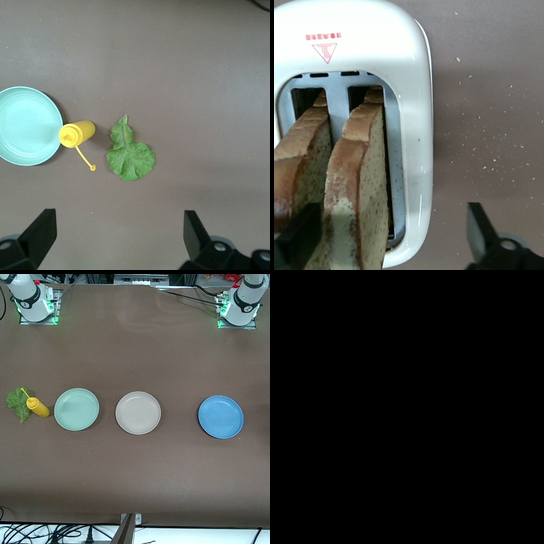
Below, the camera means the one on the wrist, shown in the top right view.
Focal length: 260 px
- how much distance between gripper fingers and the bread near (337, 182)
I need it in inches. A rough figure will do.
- About 2 inches from the bread near (337, 182).
